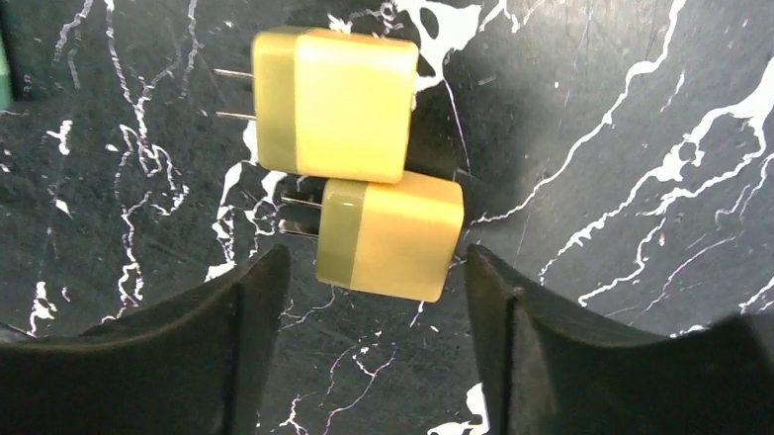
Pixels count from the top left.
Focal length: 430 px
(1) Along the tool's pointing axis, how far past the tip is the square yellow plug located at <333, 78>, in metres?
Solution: 0.018 m
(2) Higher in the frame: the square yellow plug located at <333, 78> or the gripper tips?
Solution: the square yellow plug located at <333, 78>
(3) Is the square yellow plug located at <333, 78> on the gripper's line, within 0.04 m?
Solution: no
